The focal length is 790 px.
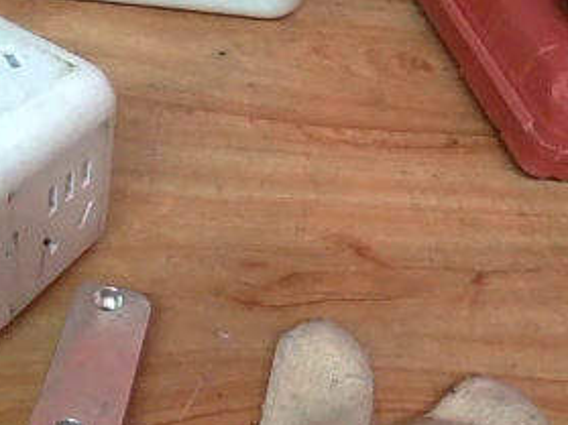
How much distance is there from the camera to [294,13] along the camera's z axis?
13.68 inches

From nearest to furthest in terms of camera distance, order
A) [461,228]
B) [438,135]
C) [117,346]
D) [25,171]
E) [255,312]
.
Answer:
[25,171], [117,346], [255,312], [461,228], [438,135]

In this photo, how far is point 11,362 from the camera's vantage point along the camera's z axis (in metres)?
0.191

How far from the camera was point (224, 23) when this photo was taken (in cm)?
32.9

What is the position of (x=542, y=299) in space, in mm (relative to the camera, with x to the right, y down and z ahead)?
(84, 28, 252)

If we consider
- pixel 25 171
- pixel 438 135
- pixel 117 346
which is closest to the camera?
pixel 25 171

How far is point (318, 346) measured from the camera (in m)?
0.208

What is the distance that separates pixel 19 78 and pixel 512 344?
155 mm

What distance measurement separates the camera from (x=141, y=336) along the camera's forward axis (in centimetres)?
19.5

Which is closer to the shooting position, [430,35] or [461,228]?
[461,228]

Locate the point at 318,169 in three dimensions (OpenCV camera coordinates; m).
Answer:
(0.012, -0.014, 0.274)

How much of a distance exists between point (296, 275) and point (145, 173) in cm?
5.9

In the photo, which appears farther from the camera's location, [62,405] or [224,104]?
[224,104]

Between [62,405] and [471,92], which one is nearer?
[62,405]

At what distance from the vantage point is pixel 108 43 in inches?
11.73

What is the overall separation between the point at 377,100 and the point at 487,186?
5.6 centimetres

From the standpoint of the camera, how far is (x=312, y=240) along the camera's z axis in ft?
0.810

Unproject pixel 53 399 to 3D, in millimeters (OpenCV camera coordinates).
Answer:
(-52, 42, 177)

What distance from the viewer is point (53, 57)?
7.32 inches

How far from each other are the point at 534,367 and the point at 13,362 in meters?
0.145

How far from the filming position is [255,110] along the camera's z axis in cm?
29.0

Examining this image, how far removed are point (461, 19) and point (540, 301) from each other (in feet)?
0.444

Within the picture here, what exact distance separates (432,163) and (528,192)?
0.038 metres
